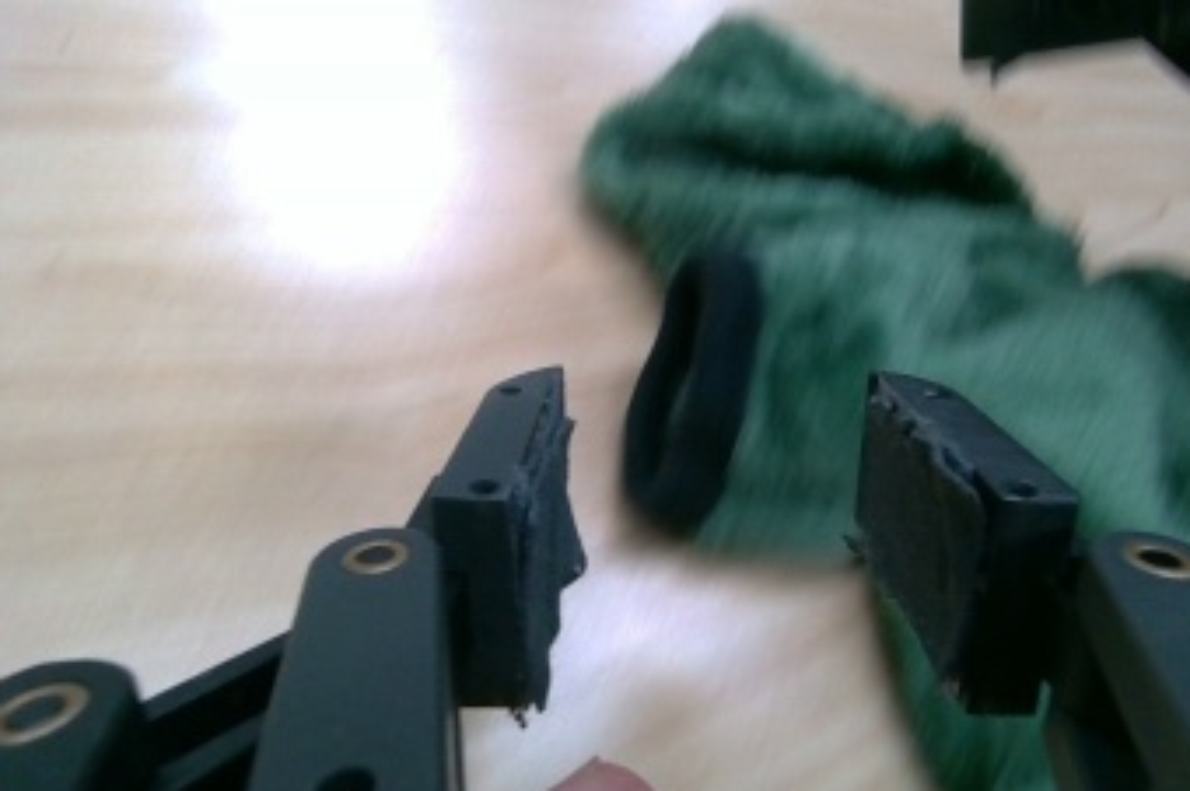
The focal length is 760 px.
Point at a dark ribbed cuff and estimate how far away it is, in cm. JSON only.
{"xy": [691, 411], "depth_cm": 12.9}
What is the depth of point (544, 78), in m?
0.21
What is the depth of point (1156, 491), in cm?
13.7
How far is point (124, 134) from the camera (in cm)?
15.3
